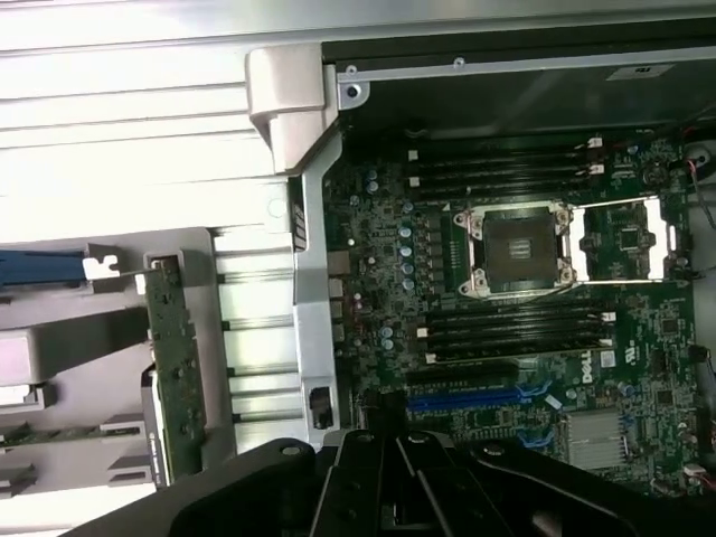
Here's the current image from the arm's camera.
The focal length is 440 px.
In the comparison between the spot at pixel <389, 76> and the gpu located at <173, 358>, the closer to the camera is the spot at pixel <389, 76>.
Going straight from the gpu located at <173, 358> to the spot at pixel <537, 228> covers 296 millimetres.
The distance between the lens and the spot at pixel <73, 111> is 370 millimetres.
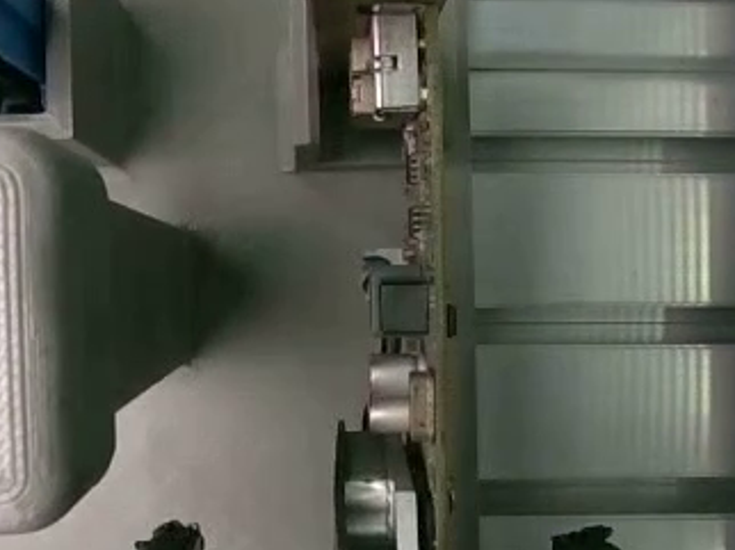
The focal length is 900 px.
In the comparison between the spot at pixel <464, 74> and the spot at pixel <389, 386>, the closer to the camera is the spot at pixel <389, 386>.
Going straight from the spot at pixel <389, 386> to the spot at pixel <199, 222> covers 87 millimetres.
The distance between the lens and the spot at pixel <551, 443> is 214 millimetres.
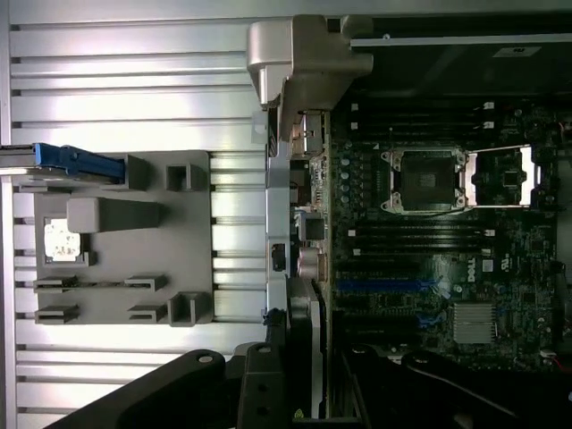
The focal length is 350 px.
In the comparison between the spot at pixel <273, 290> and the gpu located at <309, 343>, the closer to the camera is the gpu located at <309, 343>.
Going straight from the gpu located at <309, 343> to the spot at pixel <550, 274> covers 393 millimetres.
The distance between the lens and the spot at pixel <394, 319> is 401 millimetres.
